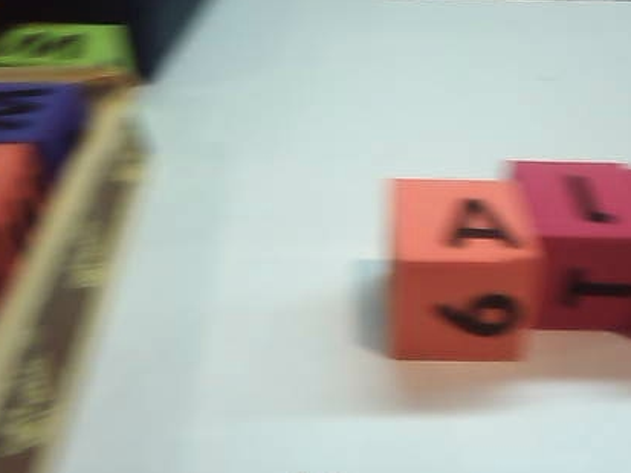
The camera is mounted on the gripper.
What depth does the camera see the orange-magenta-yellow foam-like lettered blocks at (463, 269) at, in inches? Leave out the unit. 9.3
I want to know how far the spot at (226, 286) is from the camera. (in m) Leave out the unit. 0.304
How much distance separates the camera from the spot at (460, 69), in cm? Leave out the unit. 46.6
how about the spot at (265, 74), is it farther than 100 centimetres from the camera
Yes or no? no
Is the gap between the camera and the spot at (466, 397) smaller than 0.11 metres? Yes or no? no
